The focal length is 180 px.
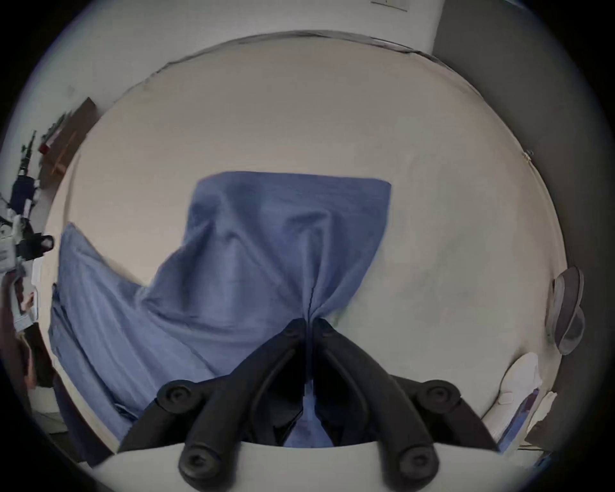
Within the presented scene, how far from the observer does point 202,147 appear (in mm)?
171

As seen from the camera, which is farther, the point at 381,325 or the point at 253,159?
the point at 253,159

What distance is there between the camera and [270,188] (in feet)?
0.49

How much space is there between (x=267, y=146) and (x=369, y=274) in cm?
15.4

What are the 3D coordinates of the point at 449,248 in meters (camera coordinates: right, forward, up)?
(0.128, 0.132, -0.002)

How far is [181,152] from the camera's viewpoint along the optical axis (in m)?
0.17

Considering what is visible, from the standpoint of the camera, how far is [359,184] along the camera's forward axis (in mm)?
149

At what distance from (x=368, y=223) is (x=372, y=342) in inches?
3.59

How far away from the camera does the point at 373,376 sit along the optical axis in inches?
2.21

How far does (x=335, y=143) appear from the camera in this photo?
16.5cm

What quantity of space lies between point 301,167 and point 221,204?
7.8 cm

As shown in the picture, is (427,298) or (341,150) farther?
(341,150)

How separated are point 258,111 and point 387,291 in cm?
24.6

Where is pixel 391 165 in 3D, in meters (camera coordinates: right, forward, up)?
(0.084, 0.157, 0.081)

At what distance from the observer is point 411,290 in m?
0.12

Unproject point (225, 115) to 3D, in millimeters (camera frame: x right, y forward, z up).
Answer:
(-111, 188, 176)

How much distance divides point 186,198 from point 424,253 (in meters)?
0.23

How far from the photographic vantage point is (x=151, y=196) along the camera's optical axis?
155mm

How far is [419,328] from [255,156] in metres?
0.21

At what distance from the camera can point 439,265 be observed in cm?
12.9

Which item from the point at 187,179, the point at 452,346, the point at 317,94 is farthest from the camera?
the point at 317,94

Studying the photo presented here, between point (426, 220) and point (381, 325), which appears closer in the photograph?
point (381, 325)

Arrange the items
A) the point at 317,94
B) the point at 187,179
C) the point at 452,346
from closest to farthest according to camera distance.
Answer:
the point at 452,346, the point at 187,179, the point at 317,94
